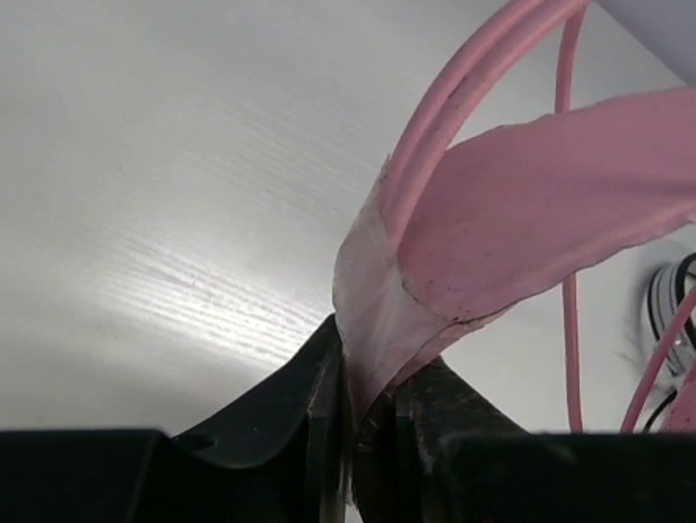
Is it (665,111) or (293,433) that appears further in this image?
(665,111)

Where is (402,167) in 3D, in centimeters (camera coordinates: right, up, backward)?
(1.0, 1.8, -11.6)

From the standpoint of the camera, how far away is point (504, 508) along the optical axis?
1.21 inches

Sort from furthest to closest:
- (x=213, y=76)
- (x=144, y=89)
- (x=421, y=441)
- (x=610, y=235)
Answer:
1. (x=213, y=76)
2. (x=144, y=89)
3. (x=610, y=235)
4. (x=421, y=441)

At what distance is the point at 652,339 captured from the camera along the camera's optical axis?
1.649 ft

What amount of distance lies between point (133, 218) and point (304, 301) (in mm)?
98

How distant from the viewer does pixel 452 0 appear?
464mm

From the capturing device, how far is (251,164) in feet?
1.129

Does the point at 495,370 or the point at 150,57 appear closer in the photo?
the point at 150,57

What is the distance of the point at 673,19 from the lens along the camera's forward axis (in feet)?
1.910

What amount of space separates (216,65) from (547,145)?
270mm

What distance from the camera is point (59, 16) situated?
309 mm

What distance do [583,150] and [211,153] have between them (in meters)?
0.252

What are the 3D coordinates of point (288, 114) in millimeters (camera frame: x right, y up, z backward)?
(-34, 86, -365)

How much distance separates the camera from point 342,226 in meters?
0.366

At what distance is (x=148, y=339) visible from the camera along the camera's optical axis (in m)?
0.296

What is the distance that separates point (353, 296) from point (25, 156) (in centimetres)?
23.1

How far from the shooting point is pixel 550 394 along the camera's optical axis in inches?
16.74

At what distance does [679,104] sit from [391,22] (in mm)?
338

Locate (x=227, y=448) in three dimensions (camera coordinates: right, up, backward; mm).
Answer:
(-14, -21, -72)

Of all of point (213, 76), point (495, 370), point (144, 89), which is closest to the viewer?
point (144, 89)

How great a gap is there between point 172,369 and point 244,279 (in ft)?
0.192

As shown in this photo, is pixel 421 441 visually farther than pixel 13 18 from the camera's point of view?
No
